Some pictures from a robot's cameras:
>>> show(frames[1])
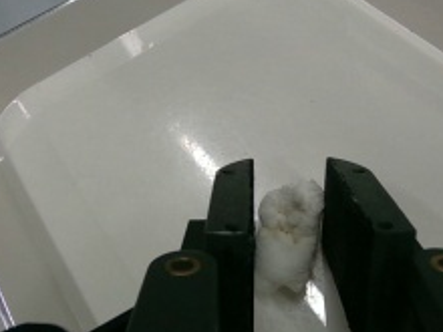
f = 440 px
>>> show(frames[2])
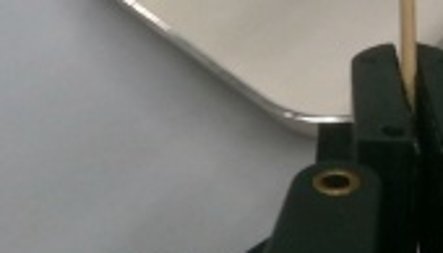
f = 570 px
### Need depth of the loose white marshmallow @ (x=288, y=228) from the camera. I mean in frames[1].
approximately 0.085 m

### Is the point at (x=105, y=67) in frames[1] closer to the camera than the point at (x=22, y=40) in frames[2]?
yep

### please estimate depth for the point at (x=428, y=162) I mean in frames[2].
approximately 0.077 m

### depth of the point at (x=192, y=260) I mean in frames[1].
approximately 0.068 m

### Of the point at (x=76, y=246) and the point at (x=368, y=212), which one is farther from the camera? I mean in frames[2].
the point at (x=76, y=246)

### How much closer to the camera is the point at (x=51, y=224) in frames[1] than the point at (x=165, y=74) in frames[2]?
0.072 m

